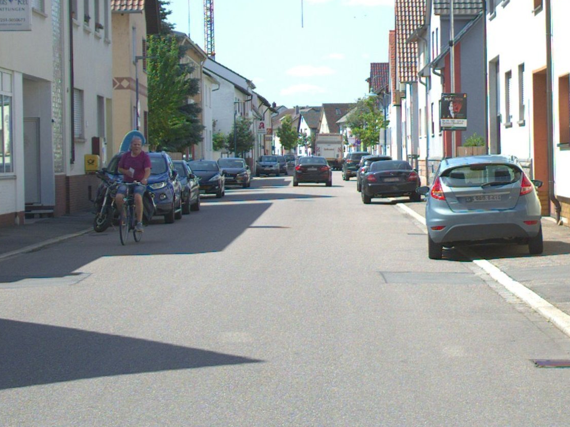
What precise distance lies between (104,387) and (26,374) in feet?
3.73

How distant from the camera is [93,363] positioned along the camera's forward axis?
502 inches

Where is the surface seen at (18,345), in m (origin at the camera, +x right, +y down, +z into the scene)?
(-2.15, 1.06, 14.28)

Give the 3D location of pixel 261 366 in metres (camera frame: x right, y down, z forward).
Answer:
(-0.17, 1.10, 12.68)

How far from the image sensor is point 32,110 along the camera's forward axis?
1491 inches

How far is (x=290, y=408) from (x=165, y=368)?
83.3 inches

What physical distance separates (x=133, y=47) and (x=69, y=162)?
17.7 m

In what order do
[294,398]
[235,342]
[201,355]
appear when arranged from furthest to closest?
[235,342] → [201,355] → [294,398]

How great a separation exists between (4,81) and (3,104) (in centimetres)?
67

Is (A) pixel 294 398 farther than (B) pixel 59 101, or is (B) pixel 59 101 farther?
(B) pixel 59 101

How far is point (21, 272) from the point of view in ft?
76.1

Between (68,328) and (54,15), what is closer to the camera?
(68,328)

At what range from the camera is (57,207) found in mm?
42905

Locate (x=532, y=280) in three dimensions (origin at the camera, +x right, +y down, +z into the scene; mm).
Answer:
(2950, 794, 20793)

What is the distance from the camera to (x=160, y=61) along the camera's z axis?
69.0 metres

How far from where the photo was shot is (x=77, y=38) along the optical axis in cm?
4475

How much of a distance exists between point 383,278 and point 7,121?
16.0 metres

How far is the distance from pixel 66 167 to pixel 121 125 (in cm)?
1034

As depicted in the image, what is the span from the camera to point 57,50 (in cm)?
4123

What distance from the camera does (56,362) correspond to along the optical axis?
1297cm

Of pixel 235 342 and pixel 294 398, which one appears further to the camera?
pixel 235 342

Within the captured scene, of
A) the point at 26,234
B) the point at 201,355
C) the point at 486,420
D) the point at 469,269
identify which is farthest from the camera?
the point at 26,234

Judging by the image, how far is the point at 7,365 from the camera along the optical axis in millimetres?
12919
